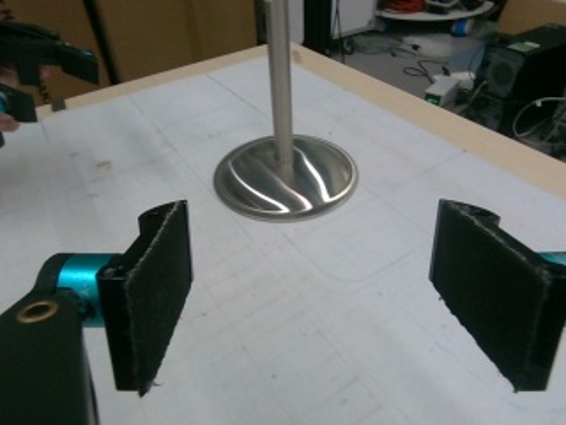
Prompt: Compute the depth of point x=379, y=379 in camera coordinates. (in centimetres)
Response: 23.6 centimetres

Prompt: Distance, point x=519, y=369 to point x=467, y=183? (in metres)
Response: 0.332 metres

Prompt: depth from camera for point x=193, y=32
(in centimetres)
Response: 185.9 centimetres

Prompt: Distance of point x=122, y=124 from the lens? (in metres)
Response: 0.501 metres

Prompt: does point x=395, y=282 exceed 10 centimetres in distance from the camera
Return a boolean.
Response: true

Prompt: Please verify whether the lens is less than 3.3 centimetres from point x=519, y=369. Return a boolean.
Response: false

